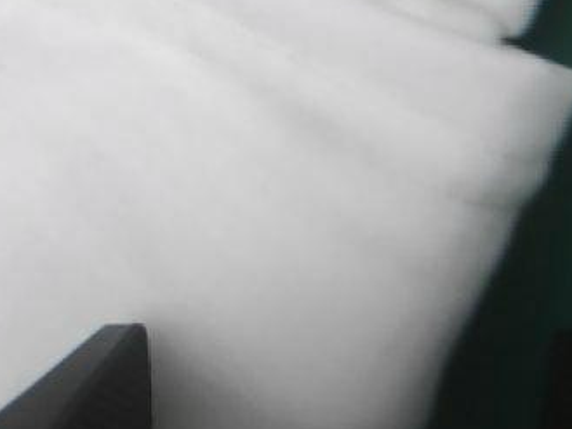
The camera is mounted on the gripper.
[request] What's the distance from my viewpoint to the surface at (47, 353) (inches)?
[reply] About 5.9 in.
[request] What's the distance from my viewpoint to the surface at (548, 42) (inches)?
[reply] About 4.9 in.
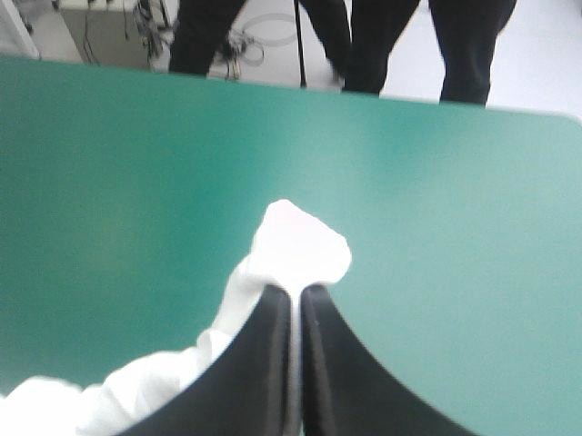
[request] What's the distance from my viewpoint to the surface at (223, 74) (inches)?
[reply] About 84.0 in.
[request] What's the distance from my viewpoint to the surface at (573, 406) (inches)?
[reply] About 17.2 in.
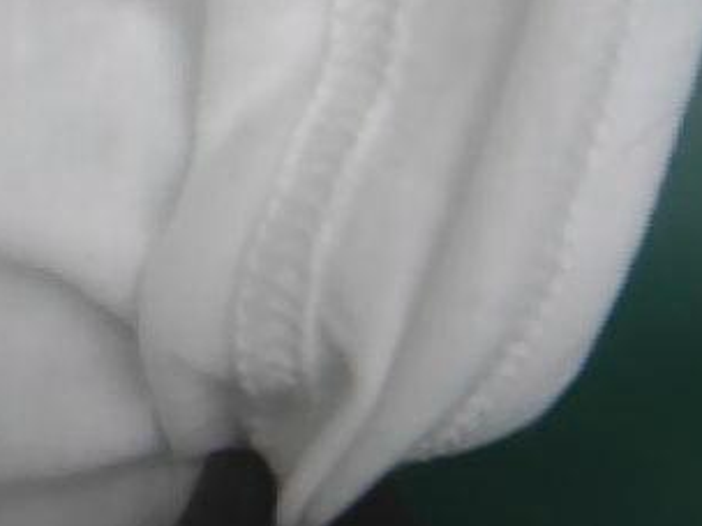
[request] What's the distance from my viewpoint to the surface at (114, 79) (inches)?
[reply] About 4.1 in.
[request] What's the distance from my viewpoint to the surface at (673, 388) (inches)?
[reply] About 4.3 in.
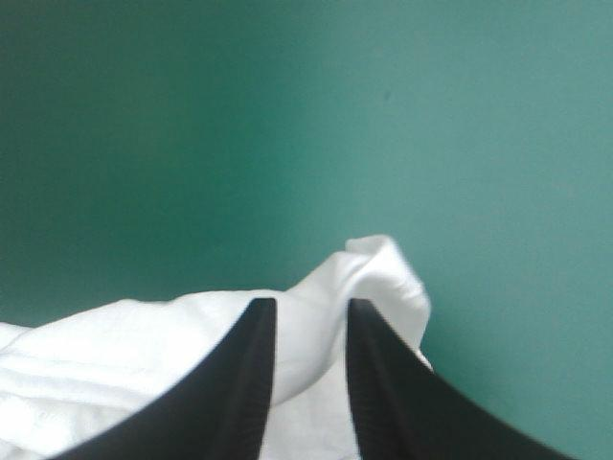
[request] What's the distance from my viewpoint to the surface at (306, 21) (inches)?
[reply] About 11.7 in.
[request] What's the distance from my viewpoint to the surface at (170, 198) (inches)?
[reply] About 11.5 in.
